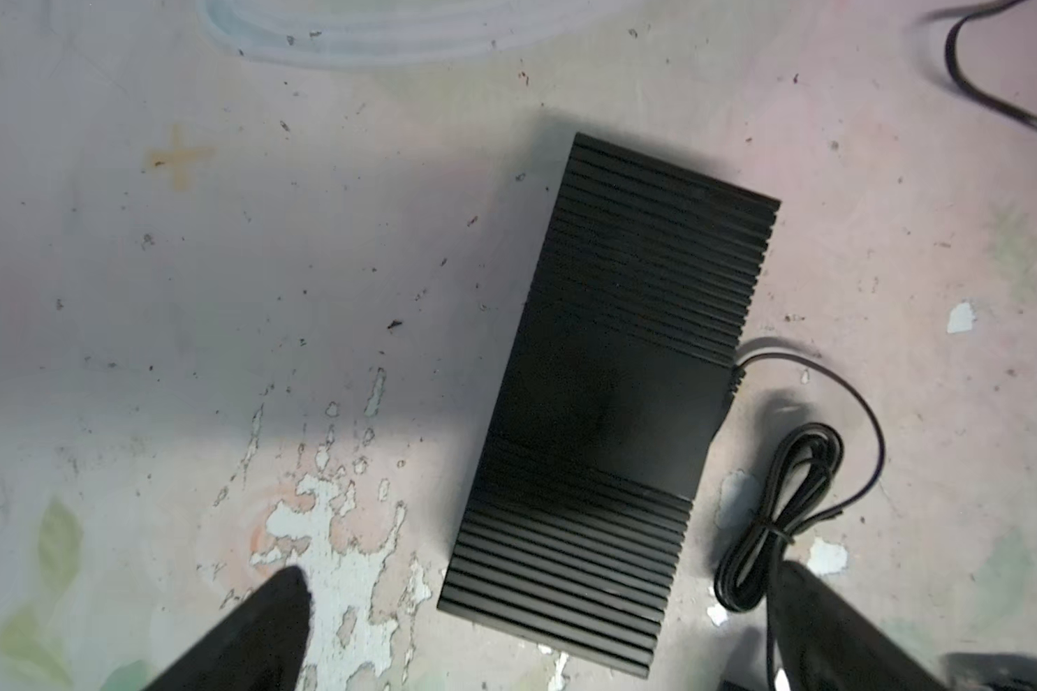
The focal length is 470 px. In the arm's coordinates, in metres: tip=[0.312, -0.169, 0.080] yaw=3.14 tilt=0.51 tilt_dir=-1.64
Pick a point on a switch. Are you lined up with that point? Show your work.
Switch: at (608, 407)
Spot straight below the gripper: (525, 505)
Offset right in the picture ≈ 0.025 m
Offset up in the picture ≈ 0.026 m
Picture right, in the arm's axes = (cos(yaw), sin(yaw)) = (cos(3.14), sin(3.14)) = (-1.000, 0.002)
Picture up, in the arm's axes = (-sin(yaw), cos(yaw)) = (-0.002, -1.000)
Move = offset right × picture right + offset up × picture up = 0.025 × (-1.000, 0.002) + 0.026 × (-0.002, -1.000) = (-0.025, -0.026) m
New position = tip + move = (0.312, -0.169) + (-0.025, -0.026) = (0.287, -0.195) m
Distance to move = √((-0.025)² + (-0.026)²) = 0.036 m
Lined up (within 0.02 m)? 0.036 ≥ 0.02, so no
